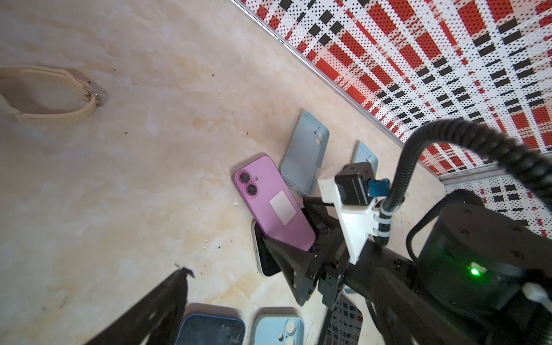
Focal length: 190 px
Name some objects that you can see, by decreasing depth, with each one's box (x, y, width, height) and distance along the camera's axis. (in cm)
1. light blue phone case: [280, 111, 49, 85]; 34.2 cm
2. light blue phone case: [251, 315, 53, 30]; 24.1 cm
3. dark blue smartphone: [176, 313, 69, 32]; 19.6 cm

